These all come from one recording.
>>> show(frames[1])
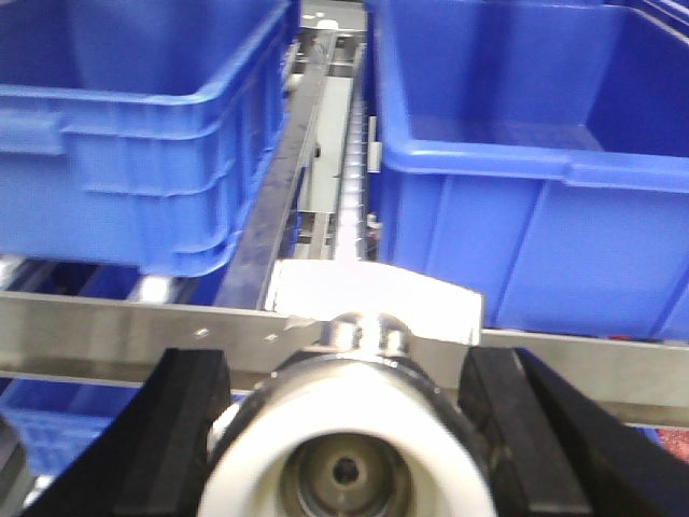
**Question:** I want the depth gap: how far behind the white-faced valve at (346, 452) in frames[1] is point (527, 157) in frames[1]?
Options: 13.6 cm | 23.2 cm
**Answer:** 23.2 cm

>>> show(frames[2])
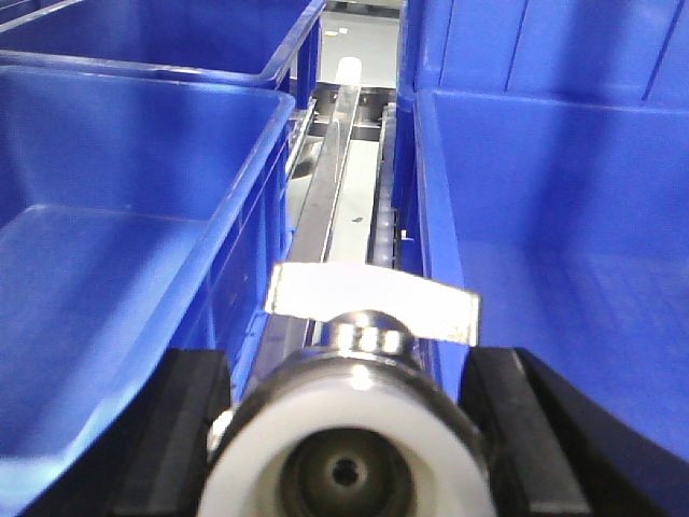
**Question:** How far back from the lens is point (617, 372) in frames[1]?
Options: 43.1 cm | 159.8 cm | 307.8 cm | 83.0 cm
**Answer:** 43.1 cm

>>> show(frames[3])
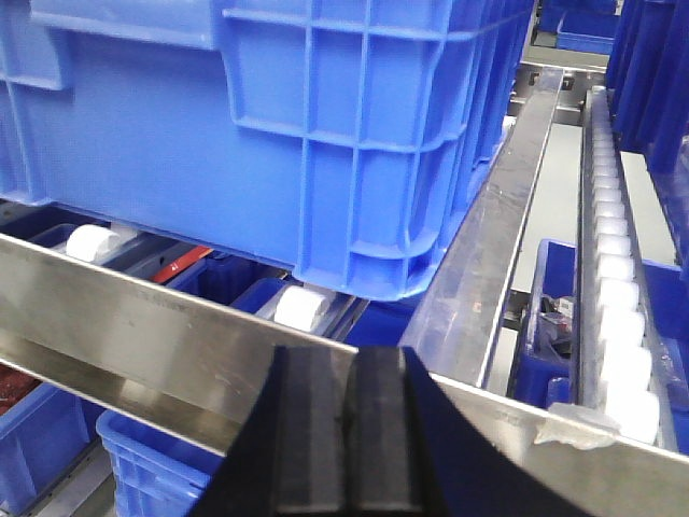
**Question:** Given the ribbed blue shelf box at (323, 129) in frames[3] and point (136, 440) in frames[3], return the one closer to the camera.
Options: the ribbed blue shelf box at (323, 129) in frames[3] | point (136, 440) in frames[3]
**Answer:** the ribbed blue shelf box at (323, 129) in frames[3]

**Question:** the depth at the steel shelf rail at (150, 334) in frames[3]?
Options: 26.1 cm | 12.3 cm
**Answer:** 26.1 cm

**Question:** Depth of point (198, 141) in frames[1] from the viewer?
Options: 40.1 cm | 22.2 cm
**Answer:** 40.1 cm

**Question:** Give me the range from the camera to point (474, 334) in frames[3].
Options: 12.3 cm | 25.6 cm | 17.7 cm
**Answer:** 25.6 cm

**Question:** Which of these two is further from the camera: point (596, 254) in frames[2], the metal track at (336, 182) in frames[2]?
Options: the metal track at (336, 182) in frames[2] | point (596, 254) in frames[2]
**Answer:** the metal track at (336, 182) in frames[2]

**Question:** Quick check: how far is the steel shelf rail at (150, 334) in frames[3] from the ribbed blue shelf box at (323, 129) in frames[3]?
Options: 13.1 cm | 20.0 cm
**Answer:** 13.1 cm

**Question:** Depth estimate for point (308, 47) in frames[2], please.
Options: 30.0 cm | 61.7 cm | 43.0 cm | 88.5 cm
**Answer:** 88.5 cm

